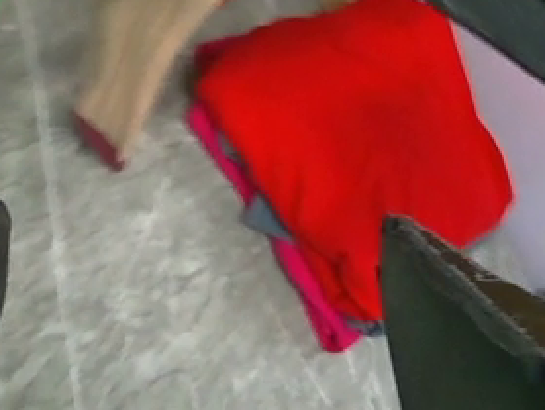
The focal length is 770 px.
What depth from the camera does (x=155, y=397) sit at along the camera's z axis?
17.43 inches

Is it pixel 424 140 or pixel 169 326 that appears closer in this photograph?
pixel 169 326

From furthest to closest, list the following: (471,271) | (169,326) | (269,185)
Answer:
1. (269,185)
2. (169,326)
3. (471,271)

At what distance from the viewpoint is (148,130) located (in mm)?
494

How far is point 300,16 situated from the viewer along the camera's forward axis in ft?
1.917

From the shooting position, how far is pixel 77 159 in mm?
450

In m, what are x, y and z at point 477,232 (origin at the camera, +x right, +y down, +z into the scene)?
(0.164, 0.021, 0.634)

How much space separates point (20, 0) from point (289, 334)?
278 mm

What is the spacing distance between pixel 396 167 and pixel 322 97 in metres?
0.080

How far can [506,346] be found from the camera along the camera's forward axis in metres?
0.087

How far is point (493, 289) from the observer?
0.107 metres

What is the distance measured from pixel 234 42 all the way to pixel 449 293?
45.4 cm

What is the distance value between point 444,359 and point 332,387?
0.444m

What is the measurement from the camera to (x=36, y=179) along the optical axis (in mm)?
429

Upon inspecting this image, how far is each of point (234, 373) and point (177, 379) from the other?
0.043m

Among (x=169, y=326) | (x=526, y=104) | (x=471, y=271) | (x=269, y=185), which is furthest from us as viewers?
(x=526, y=104)

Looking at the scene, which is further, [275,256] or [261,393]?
[275,256]

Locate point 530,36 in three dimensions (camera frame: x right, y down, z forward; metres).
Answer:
(0.081, -0.053, 0.242)

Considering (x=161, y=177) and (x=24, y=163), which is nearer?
(x=24, y=163)

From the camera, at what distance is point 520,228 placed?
2.555ft

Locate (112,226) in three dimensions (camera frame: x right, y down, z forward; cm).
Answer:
(-9.5, 1.2, 45.4)

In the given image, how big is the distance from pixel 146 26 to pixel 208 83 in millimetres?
126

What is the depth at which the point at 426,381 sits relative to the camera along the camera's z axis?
119mm
